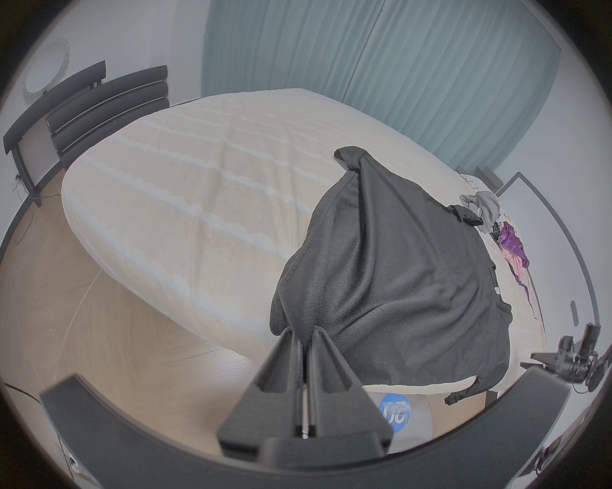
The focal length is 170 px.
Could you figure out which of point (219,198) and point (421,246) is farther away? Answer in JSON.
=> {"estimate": "point (421,246)"}
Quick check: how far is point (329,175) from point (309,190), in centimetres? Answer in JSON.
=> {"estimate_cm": 6.4}
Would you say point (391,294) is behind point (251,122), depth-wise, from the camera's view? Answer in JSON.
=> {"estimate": false}
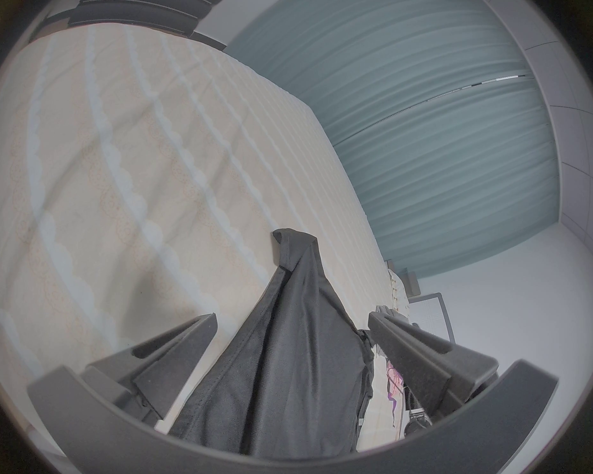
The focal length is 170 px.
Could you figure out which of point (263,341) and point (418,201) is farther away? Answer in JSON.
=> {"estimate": "point (418,201)"}
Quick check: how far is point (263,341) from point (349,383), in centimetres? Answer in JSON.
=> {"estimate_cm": 29.5}
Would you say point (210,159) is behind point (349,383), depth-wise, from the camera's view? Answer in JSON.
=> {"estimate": false}
